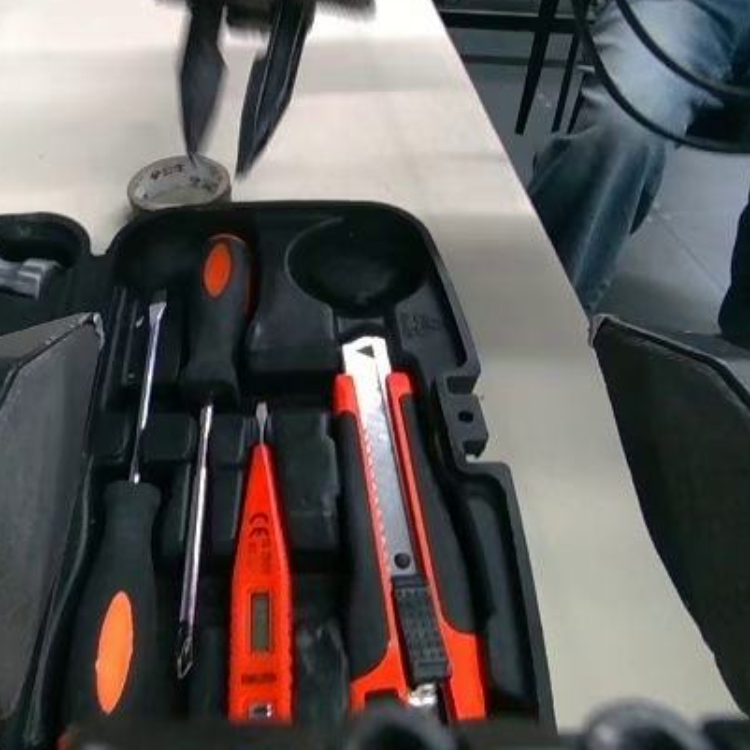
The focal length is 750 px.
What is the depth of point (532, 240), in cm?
35.3
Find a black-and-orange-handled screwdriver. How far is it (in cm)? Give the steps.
Position in the image: (262, 591)
Opposite edges: (236, 562), (288, 562)
Size in the image = 288 - 236 = 52 px
True size: about 1.5 cm
Depth = focal length * true size / size in the image = 750 * 1.5 / 52 = 21.6 cm
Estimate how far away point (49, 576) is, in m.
0.08
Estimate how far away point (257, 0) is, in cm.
30.1
